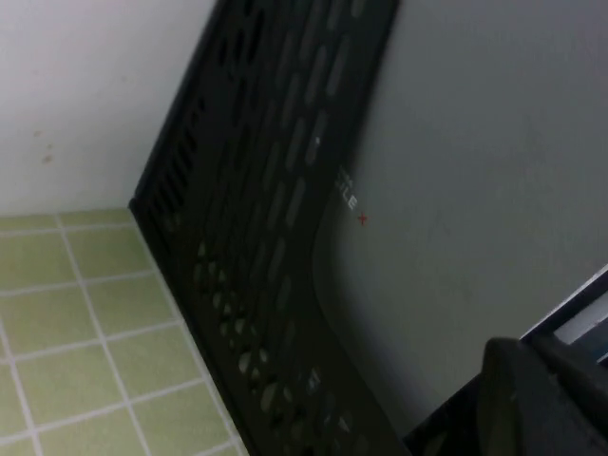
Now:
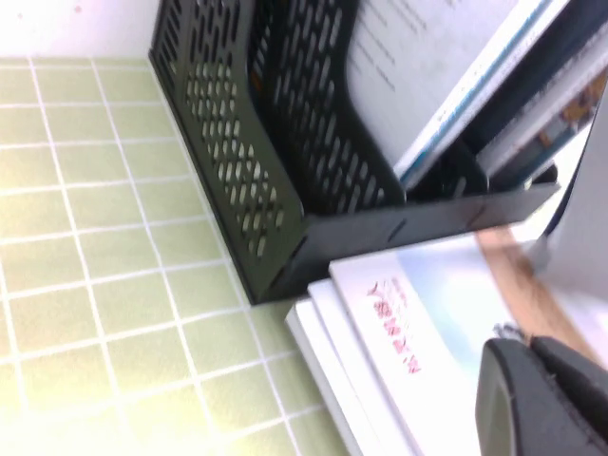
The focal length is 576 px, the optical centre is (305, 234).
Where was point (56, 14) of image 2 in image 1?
[16, 169]
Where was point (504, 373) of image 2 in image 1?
on the gripper
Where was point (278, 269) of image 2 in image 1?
out of view
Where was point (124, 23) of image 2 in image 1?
[105, 173]
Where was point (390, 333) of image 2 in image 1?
out of view
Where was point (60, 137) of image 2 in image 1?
[21, 347]
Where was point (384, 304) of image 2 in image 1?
out of view
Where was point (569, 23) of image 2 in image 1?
out of view
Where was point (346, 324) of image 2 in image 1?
out of view
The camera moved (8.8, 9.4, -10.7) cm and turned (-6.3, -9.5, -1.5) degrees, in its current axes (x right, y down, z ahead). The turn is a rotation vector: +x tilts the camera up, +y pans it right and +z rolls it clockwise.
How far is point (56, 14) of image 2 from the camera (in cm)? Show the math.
Match in image 1: (16, 169)
Lens distortion: small
With the camera's turn undone = (16, 169) rotated by (6.3, 9.5, 1.5) degrees = (126, 104)
Parallax in y = 104 - 14 = 90 px
Pixels from centre = 104 - 234 = -130 px
Depth = (focal length * move down - pixels from centre * move ahead) / parallax = (576 * 9.4 - (-130) * (-10.7)) / 90 = (5414.4 - 1391) / 90 = 4023.4 / 90 = 44.7 cm
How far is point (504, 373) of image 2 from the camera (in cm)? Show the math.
Match in image 1: it moves with the camera, so can't triangulate
Estimated depth ~ 9.8 cm
